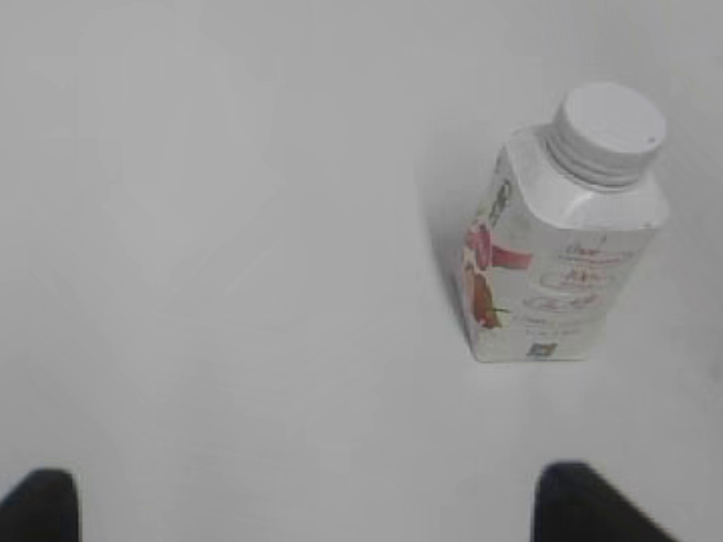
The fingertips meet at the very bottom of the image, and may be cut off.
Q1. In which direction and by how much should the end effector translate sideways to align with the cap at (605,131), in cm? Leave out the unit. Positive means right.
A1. 10.3

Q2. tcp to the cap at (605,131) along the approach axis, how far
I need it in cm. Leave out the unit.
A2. 22.6

